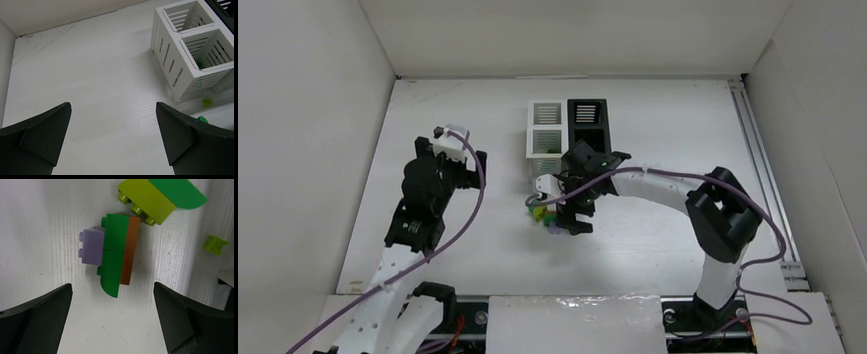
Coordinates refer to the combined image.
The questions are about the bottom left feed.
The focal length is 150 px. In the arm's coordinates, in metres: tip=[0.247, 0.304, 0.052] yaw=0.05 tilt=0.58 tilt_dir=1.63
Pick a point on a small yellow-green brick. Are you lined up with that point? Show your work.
Small yellow-green brick: at (215, 244)
Where the gripper would land: (112, 286)
Error right in the image ≈ 0.105 m
Error up in the image ≈ 0.040 m
Image right, in the arm's axes = (cos(yaw), sin(yaw)) = (cos(0.05), sin(0.05)) = (0.999, 0.050)
Image up, in the arm's axes = (-sin(yaw), cos(yaw)) = (-0.050, 0.999)
Move = error right * image right + error up * image up = 0.105 * (0.999, 0.050) + 0.040 * (-0.050, 0.999) = (0.103, 0.045) m
Target = tip + move = (0.247, 0.304) + (0.103, 0.045) = (0.350, 0.349) m
Distance to move = sqrt(0.103^2 + 0.045^2) = 0.112 m
Lined up (within 0.02 m)? 0.112 >= 0.02, so no
